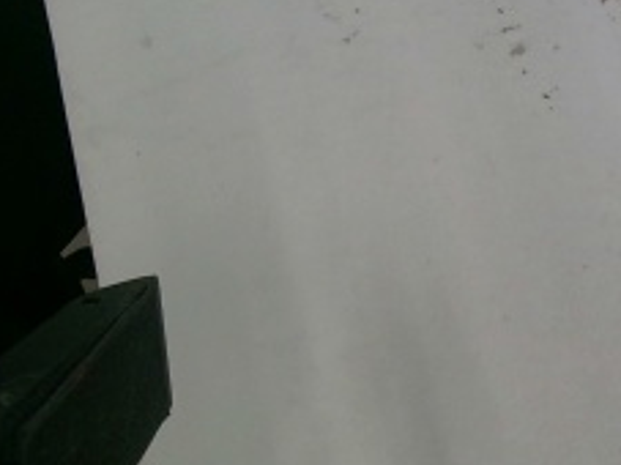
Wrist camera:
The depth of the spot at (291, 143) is 0.240 m.
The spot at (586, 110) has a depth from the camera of 0.221 m.
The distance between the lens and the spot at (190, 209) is 0.240 m.
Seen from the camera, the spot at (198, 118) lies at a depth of 0.251 m.
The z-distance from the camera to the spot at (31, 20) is 0.416 m.
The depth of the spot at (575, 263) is 0.206 m.
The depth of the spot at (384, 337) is 0.212 m.
